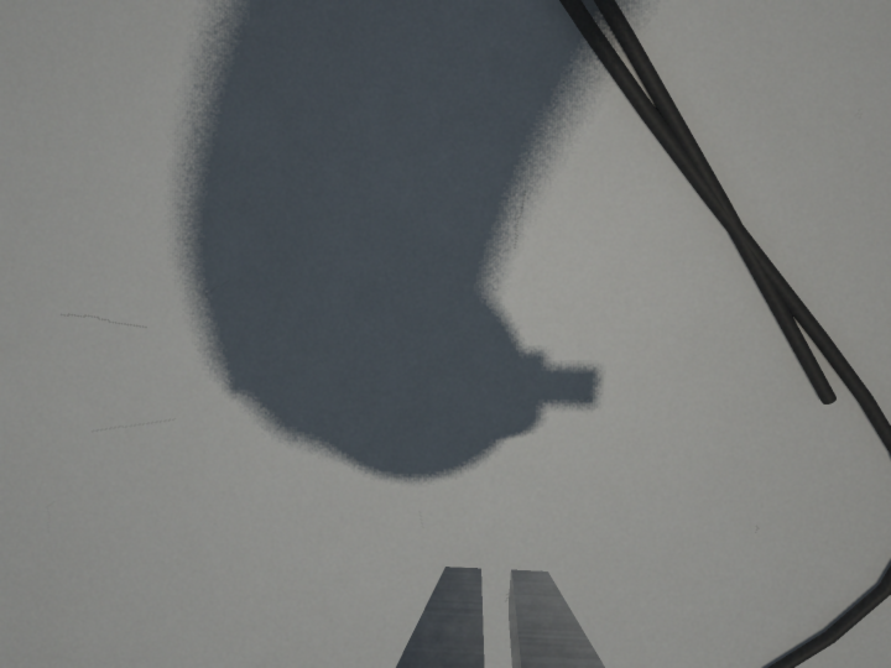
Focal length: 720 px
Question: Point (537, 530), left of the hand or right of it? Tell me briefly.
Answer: For point (537, 530), it's right.

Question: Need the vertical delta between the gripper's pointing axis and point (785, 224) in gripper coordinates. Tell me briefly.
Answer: 0.065 m up in the tool frame.

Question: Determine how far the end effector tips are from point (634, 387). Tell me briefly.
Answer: Close to 0.080 m.

